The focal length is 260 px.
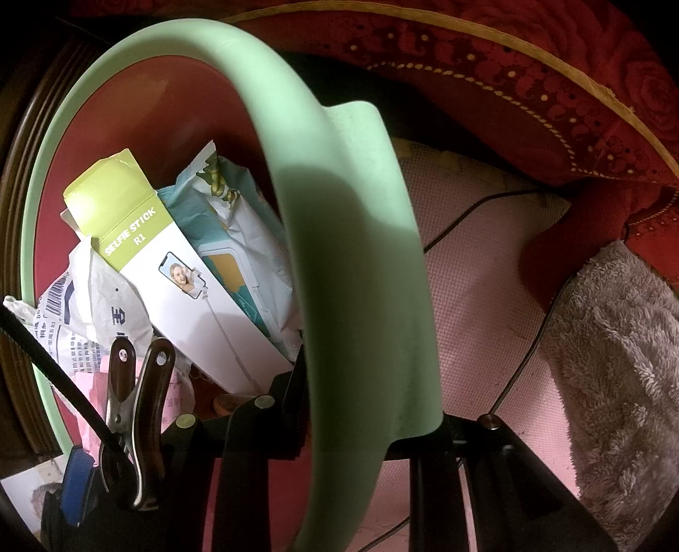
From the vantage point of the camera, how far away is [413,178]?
56.3 centimetres

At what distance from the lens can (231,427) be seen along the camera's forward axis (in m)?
0.062

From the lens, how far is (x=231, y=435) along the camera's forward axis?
5.9 cm

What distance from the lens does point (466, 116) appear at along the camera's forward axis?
10.65 inches

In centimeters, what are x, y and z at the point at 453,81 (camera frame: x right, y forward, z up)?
(12.9, 21.1, 22.6)

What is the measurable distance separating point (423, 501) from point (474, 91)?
0.345 metres

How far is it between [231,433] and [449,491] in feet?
0.191

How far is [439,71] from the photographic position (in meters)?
0.205

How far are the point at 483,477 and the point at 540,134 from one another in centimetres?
36.6

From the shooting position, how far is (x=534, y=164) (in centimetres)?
29.9

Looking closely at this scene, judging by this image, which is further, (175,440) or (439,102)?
(439,102)

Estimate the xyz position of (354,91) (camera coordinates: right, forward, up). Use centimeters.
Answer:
(2.3, 31.9, 28.7)

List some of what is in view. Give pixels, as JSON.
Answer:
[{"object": "red patterned cloth", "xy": [552, 85]}, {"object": "fluffy grey towel", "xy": [615, 361]}, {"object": "teal-and-white wrapper", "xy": [238, 238]}, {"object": "white-and-lime selfie stick box", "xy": [170, 272]}, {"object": "metal spring clip", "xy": [136, 416]}]

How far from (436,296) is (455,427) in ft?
1.741

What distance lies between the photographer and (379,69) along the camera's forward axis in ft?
0.810

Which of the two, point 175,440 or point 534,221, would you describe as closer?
point 175,440

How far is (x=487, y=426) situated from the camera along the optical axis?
0.063m
